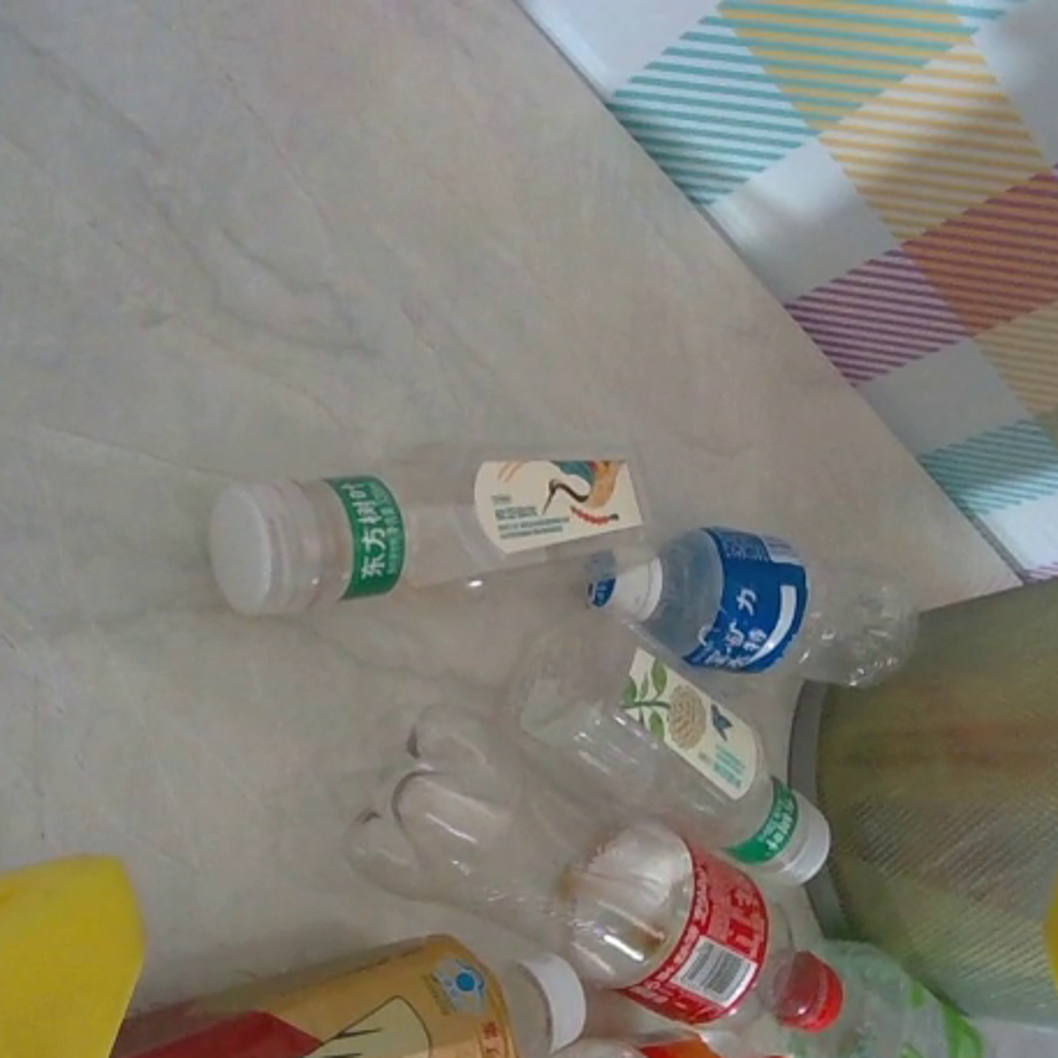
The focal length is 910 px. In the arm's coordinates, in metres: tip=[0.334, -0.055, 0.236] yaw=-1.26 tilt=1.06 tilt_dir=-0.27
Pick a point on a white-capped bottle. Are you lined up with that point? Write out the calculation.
White-capped bottle: pixel (436, 519)
Going straight down, the gripper lands at: (19, 904)
Gap right in the image ≈ 0.084 m
Gap up in the image ≈ 0.118 m
Image right, in the arm's axes = (cos(yaw), sin(yaw)) = (cos(-1.26), sin(-1.26)) = (0.306, -0.952)
Image up, in the arm's axes = (-sin(yaw), cos(yaw)) = (0.952, 0.306)
Move = gap right · image right + gap up · image up = 0.084 · (0.306, -0.952) + 0.118 · (0.952, 0.306) = (0.138, -0.044) m
Target = tip + move = (0.334, -0.055) + (0.138, -0.044) = (0.472, -0.099) m
Length of the move = √(0.138² + (-0.044)²) = 0.145 m
Lined up (within 0.02 m)? 0.145 ≥ 0.02, so no
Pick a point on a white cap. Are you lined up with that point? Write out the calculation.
White cap: pixel (559, 982)
Going straight down, the gripper lands at: (19, 904)
Gap right in the image ≈ 0.150 m
Gap up in the image ≈ -0.024 m
Image right, in the arm's axes = (cos(yaw), sin(yaw)) = (cos(-1.26), sin(-1.26)) = (0.306, -0.952)
Image up, in the arm's axes = (-sin(yaw), cos(yaw)) = (0.952, 0.306)
Move = gap right · image right + gap up · image up = 0.150 · (0.306, -0.952) + (-0.024) · (0.952, 0.306) = (0.023, -0.150) m
Target = tip + move = (0.334, -0.055) + (0.023, -0.150) = (0.357, -0.205) m
Length of the move = √(0.023² + (-0.150)²) = 0.152 m
Lined up (within 0.02 m)? 0.152 ≥ 0.02, so no
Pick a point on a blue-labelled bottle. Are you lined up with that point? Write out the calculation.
Blue-labelled bottle: pixel (728, 600)
Going straight down, the gripper lands at: (19, 904)
Gap right in the image ≈ 0.230 m
Gap up in the image ≈ 0.121 m
Image right, in the arm's axes = (cos(yaw), sin(yaw)) = (cos(-1.26), sin(-1.26)) = (0.306, -0.952)
Image up, in the arm's axes = (-sin(yaw), cos(yaw)) = (0.952, 0.306)
Move = gap right · image right + gap up · image up = 0.230 · (0.306, -0.952) + 0.121 · (0.952, 0.306) = (0.186, -0.182) m
Target = tip + move = (0.334, -0.055) + (0.186, -0.182) = (0.520, -0.237) m
Length of the move = √(0.186² + (-0.182)²) = 0.260 m
Lined up (within 0.02 m)? 0.260 ≥ 0.02, so no
